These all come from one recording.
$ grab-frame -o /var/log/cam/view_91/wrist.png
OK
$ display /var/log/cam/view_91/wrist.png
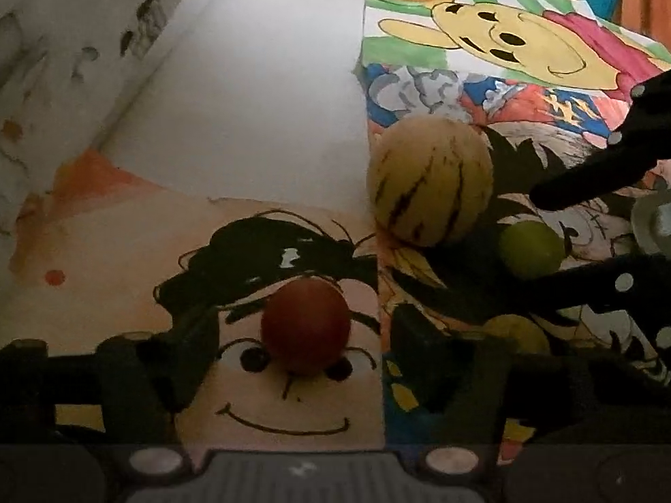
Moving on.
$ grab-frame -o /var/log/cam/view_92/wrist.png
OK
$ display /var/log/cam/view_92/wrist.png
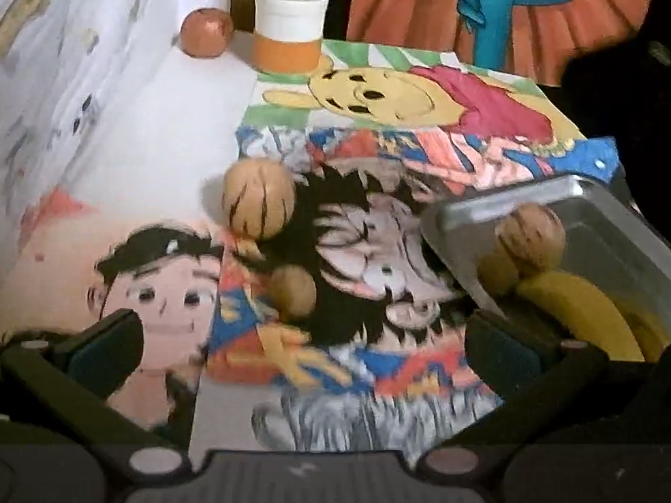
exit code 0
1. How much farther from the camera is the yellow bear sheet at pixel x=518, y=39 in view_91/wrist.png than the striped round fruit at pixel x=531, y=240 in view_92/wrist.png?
9.9 centimetres.
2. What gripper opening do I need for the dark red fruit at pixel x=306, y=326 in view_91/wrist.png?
Around 3.0 centimetres.
